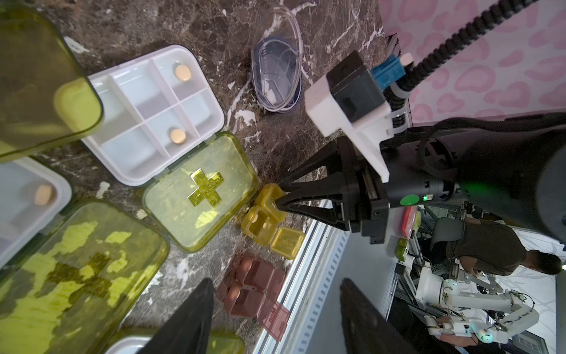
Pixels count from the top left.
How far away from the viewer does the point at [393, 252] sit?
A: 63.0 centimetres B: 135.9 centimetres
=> A
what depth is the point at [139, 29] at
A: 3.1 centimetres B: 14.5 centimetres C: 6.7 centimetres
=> B
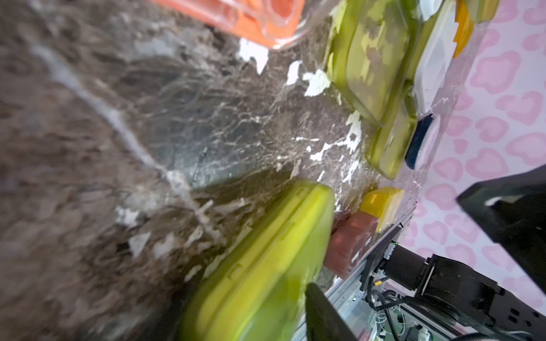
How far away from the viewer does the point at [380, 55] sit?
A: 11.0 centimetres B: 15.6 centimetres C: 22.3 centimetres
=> B
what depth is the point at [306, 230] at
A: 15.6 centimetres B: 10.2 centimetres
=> B
